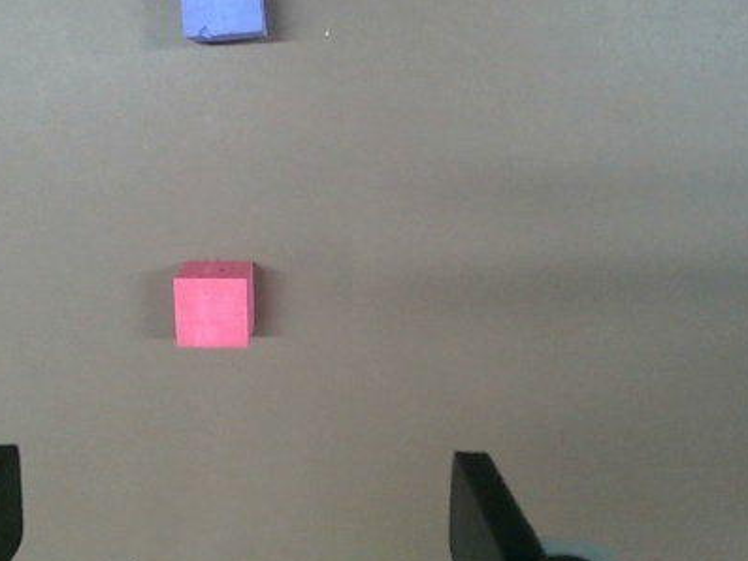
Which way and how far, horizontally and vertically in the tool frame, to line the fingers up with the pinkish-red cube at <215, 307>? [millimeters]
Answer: 45 millimeters left, 49 millimeters down.
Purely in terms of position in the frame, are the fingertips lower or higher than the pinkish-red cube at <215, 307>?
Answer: Lower.
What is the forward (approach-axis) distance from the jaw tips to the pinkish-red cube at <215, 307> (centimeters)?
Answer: 42.8 centimeters.
